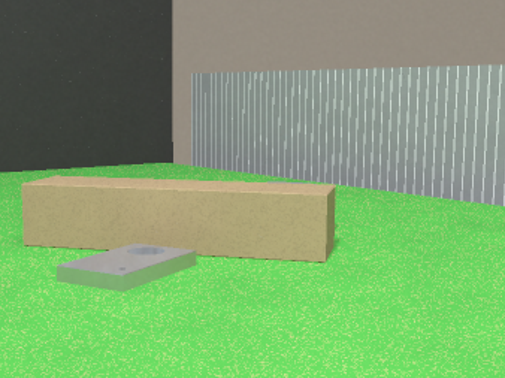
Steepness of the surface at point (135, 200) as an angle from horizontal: 90°
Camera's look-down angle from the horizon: 7°
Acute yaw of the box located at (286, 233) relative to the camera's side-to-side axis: 12°
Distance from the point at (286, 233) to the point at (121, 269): 12.2cm
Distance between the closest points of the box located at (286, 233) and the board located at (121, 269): 1.4cm
